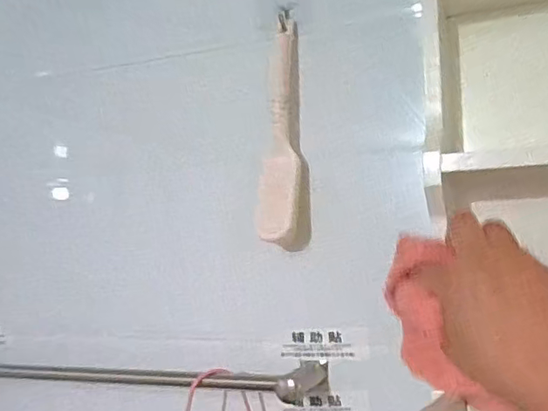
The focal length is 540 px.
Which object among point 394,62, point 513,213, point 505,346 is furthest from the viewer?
point 394,62

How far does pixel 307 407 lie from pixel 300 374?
0.106 feet

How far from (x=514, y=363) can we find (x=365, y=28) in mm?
339

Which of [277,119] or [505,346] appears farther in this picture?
[277,119]

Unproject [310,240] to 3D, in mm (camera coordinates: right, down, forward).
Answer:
(36, 34, 523)

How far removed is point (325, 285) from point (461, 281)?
0.703 ft

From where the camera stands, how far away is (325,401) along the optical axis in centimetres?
50.3

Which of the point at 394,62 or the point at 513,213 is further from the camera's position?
the point at 394,62

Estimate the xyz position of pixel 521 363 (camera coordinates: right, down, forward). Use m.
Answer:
(0.135, 0.086, 0.282)

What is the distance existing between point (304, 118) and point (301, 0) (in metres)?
0.115

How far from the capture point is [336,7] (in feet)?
1.701

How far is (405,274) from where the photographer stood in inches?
15.23

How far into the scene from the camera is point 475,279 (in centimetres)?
30.6

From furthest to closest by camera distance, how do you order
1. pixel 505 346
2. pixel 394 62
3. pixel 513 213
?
pixel 394 62 > pixel 513 213 > pixel 505 346

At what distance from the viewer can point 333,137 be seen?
1.707ft

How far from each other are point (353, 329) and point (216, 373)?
0.131m

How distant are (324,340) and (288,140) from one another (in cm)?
19.3

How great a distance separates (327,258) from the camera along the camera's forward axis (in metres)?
0.514

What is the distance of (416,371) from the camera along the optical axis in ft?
1.258

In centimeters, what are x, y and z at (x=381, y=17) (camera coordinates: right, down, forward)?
(10.0, -17.3, 50.0)

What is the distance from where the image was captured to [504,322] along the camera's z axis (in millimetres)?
291

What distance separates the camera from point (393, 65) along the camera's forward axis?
496 millimetres

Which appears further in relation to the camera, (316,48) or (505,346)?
(316,48)
